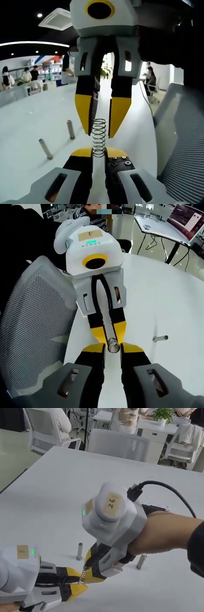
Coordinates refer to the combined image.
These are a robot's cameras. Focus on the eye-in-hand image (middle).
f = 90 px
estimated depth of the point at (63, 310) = 244mm
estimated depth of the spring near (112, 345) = 113mm
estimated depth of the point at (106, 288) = 144mm
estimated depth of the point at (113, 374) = 179mm
